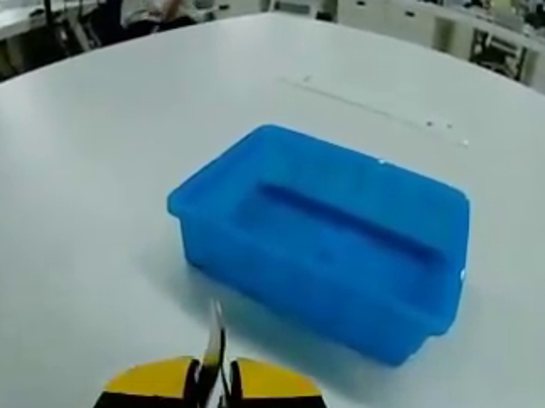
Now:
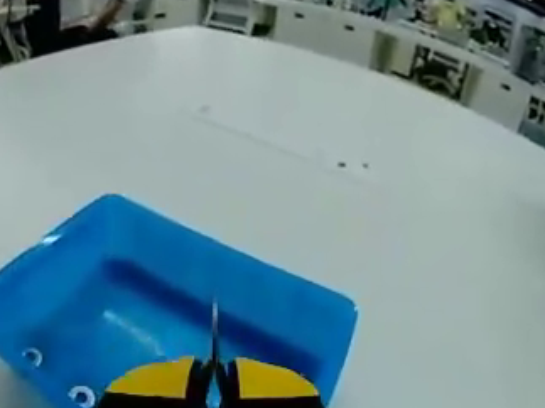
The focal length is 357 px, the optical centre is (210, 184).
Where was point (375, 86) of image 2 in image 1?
[442, 63]
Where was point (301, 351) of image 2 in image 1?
[426, 246]
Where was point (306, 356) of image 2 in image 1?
[431, 251]
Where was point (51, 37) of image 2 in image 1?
[116, 31]
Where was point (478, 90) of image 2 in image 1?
[536, 74]
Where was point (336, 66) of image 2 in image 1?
[407, 46]
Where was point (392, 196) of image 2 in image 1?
[471, 149]
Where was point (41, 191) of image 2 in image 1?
[177, 139]
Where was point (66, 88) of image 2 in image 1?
[169, 63]
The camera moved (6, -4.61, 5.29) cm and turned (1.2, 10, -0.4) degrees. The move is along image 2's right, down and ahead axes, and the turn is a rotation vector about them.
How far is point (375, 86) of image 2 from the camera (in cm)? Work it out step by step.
Same point in image 1: (442, 63)
Lens distortion: too large to triangulate
Depth: about 69.6 cm
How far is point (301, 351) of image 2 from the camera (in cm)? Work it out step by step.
Same point in image 1: (426, 246)
Lens distortion: too large to triangulate
Depth: about 18.9 cm
